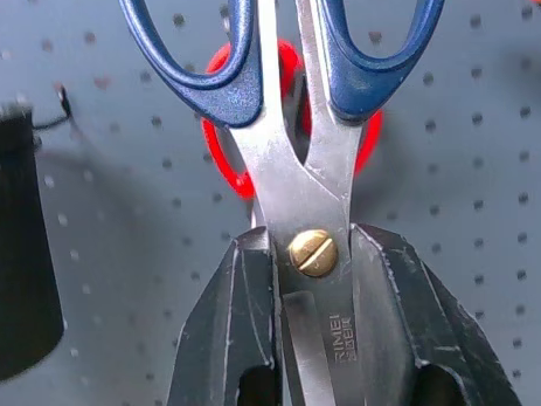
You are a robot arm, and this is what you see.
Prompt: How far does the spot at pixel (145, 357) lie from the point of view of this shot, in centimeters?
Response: approx. 31.6 cm

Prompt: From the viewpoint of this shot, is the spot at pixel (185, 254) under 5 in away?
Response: no

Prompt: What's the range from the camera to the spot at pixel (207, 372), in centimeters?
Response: approx. 6.3 cm

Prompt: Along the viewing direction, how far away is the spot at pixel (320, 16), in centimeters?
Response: approx. 9.5 cm

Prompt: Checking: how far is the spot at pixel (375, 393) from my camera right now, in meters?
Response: approx. 0.079 m

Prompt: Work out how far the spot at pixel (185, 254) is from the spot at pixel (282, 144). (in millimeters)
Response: approx. 204 mm

